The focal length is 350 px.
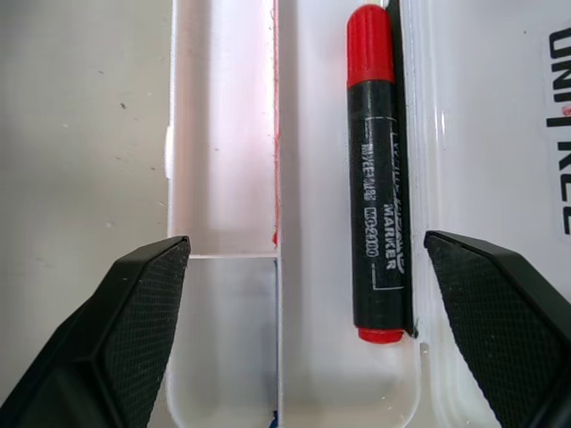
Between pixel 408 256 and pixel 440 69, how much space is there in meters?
0.07

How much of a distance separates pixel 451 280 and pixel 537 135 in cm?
4.5

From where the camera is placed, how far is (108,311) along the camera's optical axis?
6.2 cm

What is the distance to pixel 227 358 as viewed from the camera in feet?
0.44

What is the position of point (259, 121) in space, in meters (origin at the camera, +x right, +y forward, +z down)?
(-0.009, 0.143, -0.037)

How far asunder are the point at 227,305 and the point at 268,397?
1.47 inches

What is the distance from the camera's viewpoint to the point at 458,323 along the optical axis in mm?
85

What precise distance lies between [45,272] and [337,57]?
146 mm

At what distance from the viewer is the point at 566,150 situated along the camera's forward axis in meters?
0.09

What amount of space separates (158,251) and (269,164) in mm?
71

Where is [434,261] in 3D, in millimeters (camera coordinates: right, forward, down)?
(42, 96, 13)

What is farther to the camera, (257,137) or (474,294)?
(257,137)

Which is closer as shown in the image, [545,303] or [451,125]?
[545,303]

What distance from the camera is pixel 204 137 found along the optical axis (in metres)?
0.14

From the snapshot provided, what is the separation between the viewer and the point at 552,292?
0.210 feet

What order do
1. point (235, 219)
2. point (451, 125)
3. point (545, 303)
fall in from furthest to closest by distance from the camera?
1. point (235, 219)
2. point (451, 125)
3. point (545, 303)

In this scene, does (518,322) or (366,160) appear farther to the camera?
(366,160)

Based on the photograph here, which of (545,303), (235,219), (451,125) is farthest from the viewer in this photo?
(235,219)

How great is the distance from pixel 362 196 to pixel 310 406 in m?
0.08

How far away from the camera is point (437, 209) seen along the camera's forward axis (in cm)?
11.6

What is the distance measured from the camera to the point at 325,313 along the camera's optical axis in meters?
0.14

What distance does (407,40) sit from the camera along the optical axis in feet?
0.41

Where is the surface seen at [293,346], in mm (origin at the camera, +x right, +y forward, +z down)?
(5, 134, 51)
